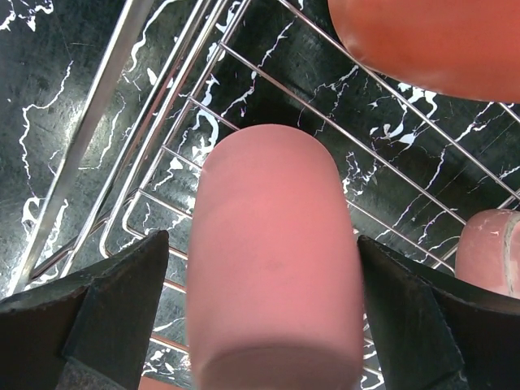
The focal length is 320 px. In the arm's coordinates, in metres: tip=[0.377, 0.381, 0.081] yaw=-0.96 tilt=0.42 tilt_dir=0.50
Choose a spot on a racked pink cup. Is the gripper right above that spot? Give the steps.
Racked pink cup: pixel (272, 277)
Where the gripper would land: (259, 239)
Offset right in the picture ≈ 0.002 m
Offset up in the picture ≈ 0.020 m, after correcting for the viewing angle (in raw pixels, the point is below the landing spot)
Picture right, in the arm's axes = (cos(yaw), sin(yaw)) = (cos(-0.96), sin(-0.96)) = (0.574, -0.819)
Picture up, in the arm's axes = (-sin(yaw), cos(yaw)) = (0.819, 0.574)
Move = offset right × picture right + offset up × picture up = 0.002 × (0.574, -0.819) + 0.020 × (0.819, 0.574) = (0.018, 0.010) m
New position = tip + move = (0.377, 0.381) + (0.018, 0.010) = (0.395, 0.391) m
Length of the move = √(0.018² + 0.010²) = 0.021 m
Lined up (within 0.02 m)? 0.021 ≥ 0.02, so no
